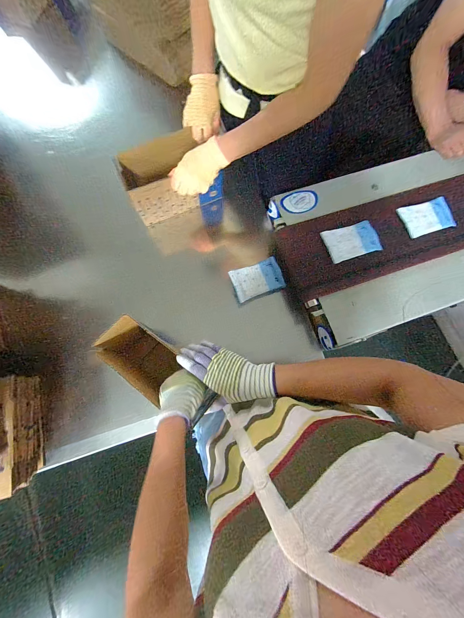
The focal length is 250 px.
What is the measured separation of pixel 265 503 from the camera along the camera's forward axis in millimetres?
231

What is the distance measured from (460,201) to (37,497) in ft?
7.746

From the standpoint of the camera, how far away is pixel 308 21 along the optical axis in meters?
0.363

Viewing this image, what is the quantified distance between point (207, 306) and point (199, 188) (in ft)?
2.217

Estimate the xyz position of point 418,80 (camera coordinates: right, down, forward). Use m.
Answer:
(0.542, -0.666, 0.714)

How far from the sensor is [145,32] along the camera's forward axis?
2.347 feet

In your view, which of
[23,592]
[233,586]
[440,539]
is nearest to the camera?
[440,539]

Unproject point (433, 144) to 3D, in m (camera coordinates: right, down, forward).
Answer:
(0.573, -0.468, 0.698)

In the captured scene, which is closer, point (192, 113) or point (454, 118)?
point (192, 113)

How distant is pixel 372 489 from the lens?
0.632ft

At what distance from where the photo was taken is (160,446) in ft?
1.202

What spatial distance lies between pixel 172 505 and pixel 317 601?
8.95 inches

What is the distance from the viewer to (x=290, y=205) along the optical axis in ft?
2.098

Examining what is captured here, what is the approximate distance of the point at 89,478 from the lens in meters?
1.609

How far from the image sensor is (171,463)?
1.163ft

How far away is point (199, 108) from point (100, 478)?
81.05 inches

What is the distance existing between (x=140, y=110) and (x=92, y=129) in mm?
198

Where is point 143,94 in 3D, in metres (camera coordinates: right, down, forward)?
(-0.338, -0.818, 0.932)

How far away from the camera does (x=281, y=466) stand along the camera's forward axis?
25.7 cm

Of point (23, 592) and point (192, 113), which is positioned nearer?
point (192, 113)

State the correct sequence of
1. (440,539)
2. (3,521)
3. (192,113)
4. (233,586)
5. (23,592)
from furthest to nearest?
(3,521)
(23,592)
(192,113)
(233,586)
(440,539)

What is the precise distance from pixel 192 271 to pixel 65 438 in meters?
0.771
